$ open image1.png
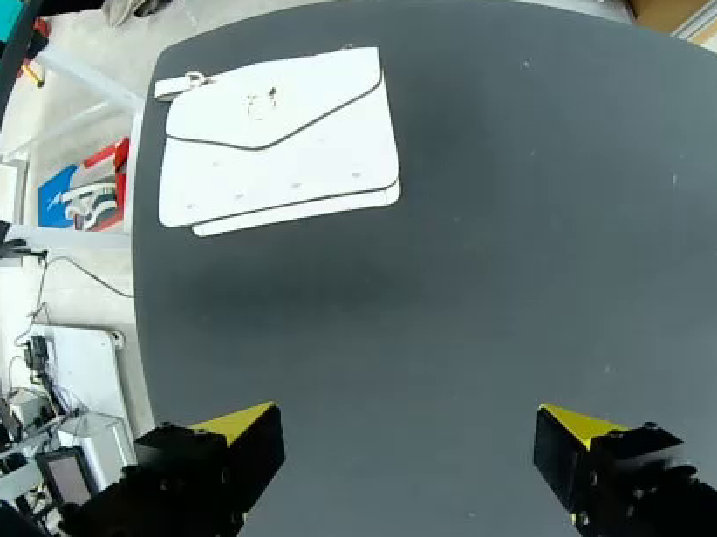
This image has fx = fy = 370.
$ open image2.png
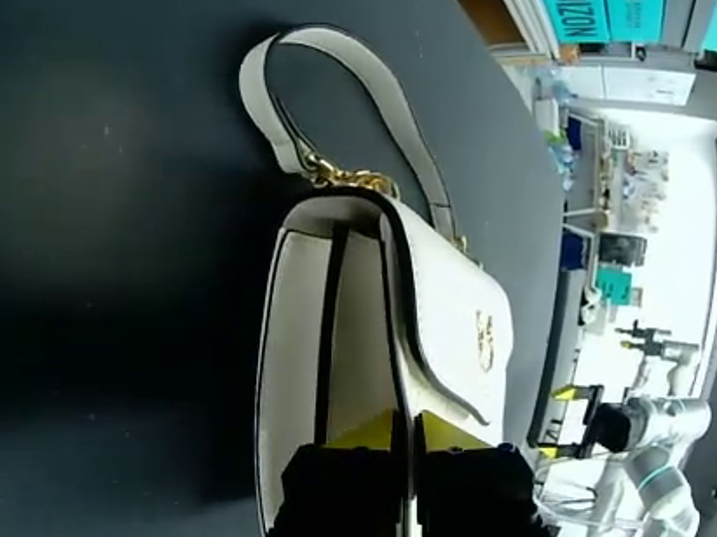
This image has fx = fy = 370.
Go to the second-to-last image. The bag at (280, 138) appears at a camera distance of twenty-seven centimetres.
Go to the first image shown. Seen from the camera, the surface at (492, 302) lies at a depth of thirty-one centimetres.
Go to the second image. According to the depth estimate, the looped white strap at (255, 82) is twelve centimetres from the camera.
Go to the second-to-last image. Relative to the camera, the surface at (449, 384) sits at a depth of thirty-one centimetres.
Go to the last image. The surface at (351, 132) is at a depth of eighteen centimetres.
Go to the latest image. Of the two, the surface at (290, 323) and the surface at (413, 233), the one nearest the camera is the surface at (413, 233).
